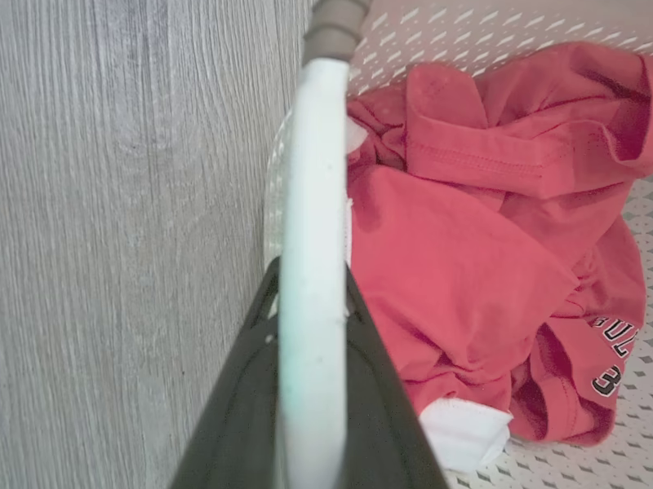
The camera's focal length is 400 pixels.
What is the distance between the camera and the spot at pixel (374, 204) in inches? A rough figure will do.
7 inches
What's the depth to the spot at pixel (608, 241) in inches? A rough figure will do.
10 inches
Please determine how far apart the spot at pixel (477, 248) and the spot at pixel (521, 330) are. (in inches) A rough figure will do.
2 inches
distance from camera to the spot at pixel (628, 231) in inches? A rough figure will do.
10 inches
